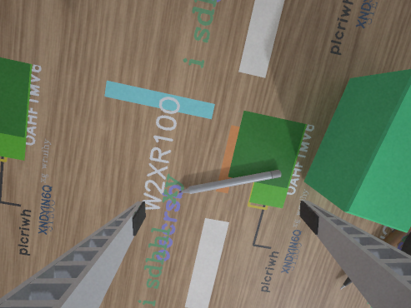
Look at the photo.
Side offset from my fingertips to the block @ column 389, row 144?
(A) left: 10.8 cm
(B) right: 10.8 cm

(B) right: 10.8 cm

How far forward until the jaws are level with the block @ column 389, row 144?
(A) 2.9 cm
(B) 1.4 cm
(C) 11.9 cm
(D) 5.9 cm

(B) 1.4 cm

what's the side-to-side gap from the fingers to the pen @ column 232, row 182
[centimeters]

Right: 1.3 cm

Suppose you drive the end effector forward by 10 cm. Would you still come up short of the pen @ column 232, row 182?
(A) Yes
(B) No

(B) No

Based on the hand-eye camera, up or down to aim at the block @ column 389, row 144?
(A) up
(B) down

(A) up

